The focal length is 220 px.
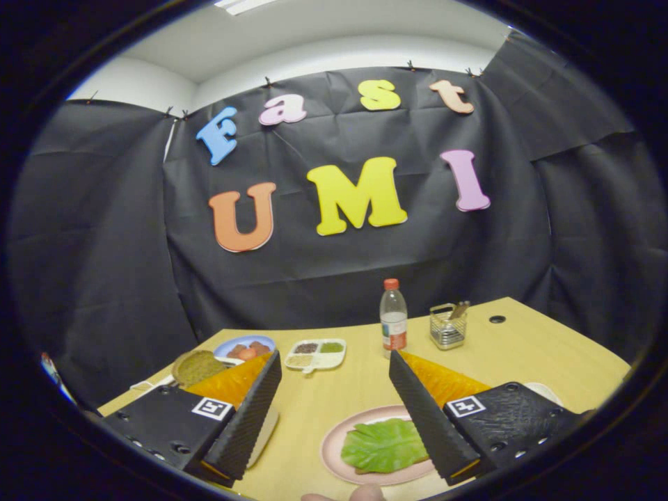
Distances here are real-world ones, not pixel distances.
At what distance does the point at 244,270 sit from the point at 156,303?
48.8 cm

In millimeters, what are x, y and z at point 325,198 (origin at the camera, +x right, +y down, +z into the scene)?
(-36, -243, 897)

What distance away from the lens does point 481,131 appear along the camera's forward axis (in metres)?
0.755

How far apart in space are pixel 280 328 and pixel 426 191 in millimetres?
912

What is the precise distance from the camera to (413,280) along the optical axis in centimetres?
86.1

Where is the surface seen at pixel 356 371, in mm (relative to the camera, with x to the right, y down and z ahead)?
(51, 330, 456)

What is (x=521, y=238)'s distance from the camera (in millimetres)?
763

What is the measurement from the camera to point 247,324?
0.897 m

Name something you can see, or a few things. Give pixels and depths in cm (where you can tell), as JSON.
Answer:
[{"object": "clear bottle", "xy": [393, 317]}, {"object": "wooden table", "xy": [335, 396], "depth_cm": 36.6}, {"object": "blue plate", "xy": [246, 342], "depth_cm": 65.9}, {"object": "pink plate", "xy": [335, 456]}, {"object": "small wire toaster rack", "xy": [447, 329]}]

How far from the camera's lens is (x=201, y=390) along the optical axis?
76 millimetres

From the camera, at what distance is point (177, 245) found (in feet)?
2.837

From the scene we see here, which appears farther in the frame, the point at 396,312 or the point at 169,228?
the point at 169,228

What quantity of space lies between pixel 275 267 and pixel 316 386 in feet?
1.942

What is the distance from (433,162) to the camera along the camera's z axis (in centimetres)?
84.1

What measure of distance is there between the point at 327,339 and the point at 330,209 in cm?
56.5

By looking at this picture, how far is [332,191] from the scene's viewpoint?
894mm

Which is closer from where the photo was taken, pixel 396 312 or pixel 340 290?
pixel 396 312
